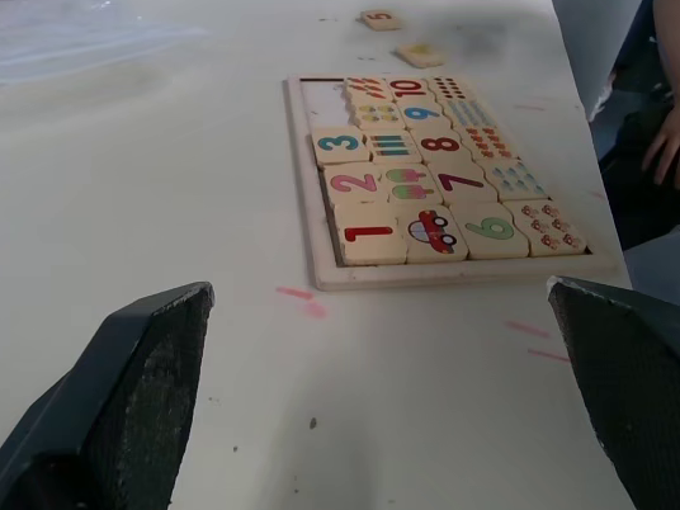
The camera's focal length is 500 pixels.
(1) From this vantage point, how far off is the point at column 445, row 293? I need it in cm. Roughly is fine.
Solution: The camera is 20 centimeters from the point at column 445, row 293.
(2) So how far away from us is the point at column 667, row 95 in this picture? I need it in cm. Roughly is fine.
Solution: The camera is 90 centimeters from the point at column 667, row 95.
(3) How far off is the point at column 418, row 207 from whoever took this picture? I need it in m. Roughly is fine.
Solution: Maybe 0.23 meters.
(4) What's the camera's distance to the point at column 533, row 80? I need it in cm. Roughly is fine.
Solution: The point at column 533, row 80 sits about 37 centimeters away.
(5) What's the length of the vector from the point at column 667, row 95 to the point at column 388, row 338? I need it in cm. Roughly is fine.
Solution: Estimated: 98 centimeters.
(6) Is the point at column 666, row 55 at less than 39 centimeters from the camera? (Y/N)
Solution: N.
